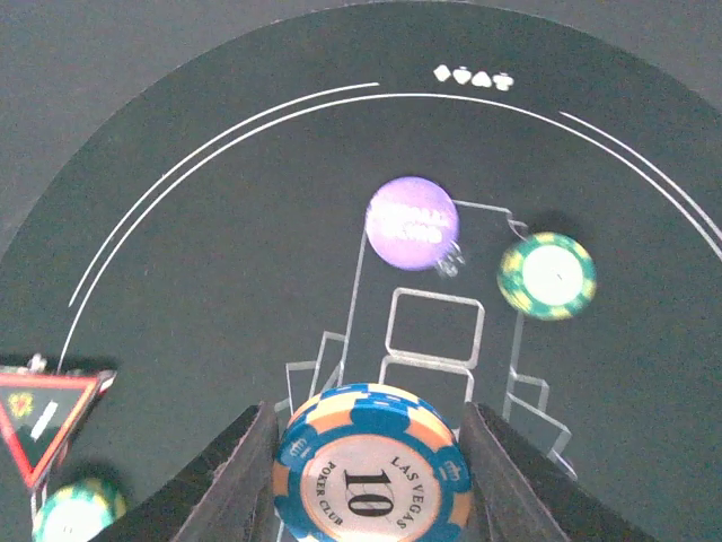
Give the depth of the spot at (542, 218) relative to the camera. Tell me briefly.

The z-distance from the camera to the spot at (542, 218) is 0.228 m.

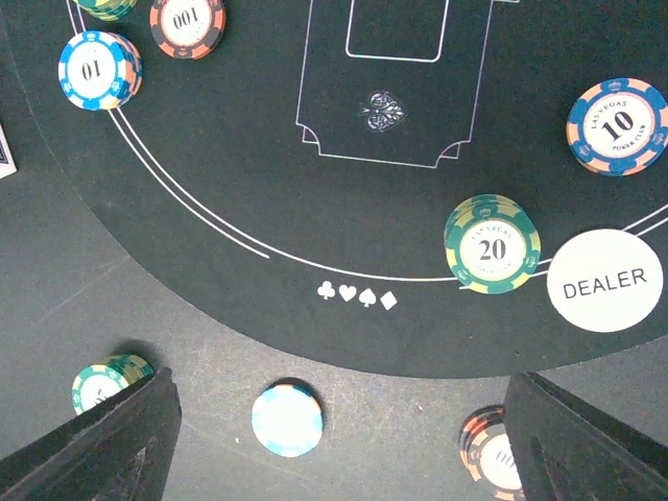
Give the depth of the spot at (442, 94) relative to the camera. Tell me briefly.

The z-distance from the camera to the spot at (442, 94) is 0.195 m.

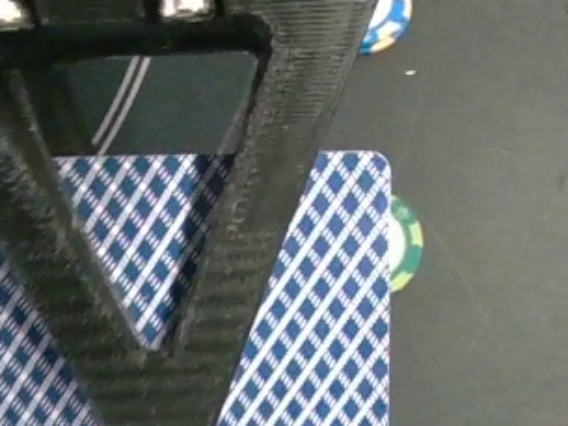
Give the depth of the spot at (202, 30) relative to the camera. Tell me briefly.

The z-distance from the camera to the spot at (202, 30) is 0.089 m.

